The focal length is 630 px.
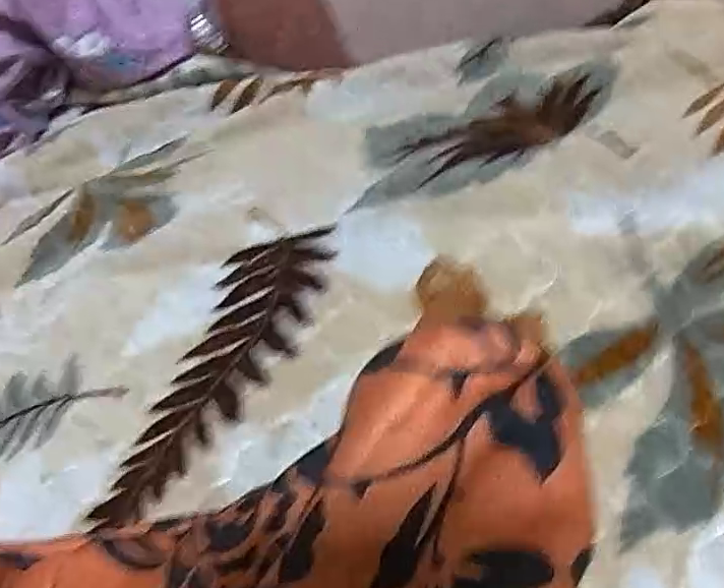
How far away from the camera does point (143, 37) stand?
469 millimetres

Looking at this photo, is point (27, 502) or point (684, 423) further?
point (27, 502)

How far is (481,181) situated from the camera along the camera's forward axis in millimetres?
307

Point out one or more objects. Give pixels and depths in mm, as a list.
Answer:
- orange garment (436, 552): 108 mm

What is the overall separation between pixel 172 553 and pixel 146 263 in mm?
217

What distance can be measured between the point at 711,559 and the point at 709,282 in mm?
118

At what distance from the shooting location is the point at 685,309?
0.733 feet

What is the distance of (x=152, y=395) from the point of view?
0.909 ft

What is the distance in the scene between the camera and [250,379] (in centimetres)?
26.4

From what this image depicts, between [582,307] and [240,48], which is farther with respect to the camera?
[240,48]

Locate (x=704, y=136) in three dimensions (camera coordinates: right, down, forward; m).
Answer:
(0.180, -0.096, 0.299)

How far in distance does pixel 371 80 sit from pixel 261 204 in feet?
0.451

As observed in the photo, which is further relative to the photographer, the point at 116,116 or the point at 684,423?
the point at 116,116

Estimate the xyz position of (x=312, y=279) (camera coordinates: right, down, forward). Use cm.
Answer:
(-2.3, -0.7, 29.5)

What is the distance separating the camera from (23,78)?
1.514 feet

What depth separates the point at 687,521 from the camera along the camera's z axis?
0.552 feet

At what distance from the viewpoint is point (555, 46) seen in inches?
15.45

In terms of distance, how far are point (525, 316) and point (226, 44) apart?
392mm
